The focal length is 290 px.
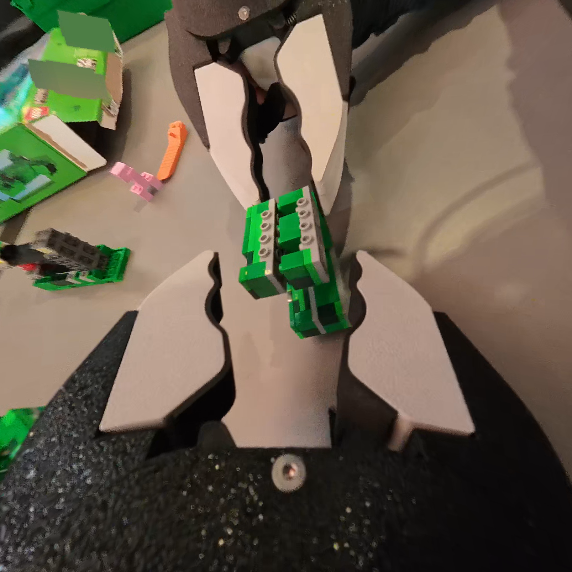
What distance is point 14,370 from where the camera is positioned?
262mm

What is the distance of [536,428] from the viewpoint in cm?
6.2

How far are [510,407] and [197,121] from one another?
0.584 ft

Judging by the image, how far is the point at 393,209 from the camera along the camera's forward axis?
0.188 meters

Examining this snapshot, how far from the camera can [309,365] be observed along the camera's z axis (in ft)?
0.563

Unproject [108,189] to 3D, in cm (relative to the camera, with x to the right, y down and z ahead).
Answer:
(-20.1, -11.0, 32.0)

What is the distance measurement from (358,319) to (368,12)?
230 mm

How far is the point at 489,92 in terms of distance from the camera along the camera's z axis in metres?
0.192

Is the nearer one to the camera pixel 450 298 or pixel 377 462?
pixel 377 462

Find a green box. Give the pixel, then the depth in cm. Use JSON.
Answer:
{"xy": [18, 176], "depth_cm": 32.6}

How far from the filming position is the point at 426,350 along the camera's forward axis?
0.258 feet

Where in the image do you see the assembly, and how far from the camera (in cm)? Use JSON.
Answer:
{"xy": [284, 246], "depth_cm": 12.6}

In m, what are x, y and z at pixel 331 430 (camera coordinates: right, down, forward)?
(0.024, 0.076, 0.156)

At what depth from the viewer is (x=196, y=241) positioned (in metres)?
0.242

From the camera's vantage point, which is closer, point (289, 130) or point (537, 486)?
point (537, 486)

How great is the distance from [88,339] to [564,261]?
1.074 ft

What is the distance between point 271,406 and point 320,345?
45 millimetres

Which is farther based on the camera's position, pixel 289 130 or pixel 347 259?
pixel 289 130

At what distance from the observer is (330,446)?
6.04 inches
